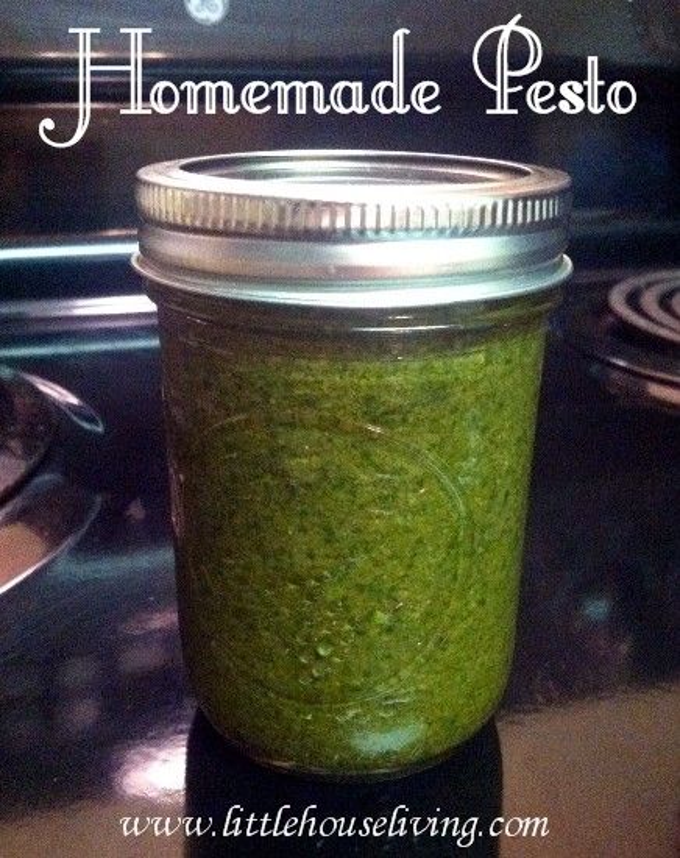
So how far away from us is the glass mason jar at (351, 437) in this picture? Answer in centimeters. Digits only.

26.8

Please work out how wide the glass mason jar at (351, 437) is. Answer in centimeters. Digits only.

6.1

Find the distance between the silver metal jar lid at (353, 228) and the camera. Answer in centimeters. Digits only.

25.6

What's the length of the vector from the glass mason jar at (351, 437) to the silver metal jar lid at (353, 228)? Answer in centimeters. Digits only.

3.5

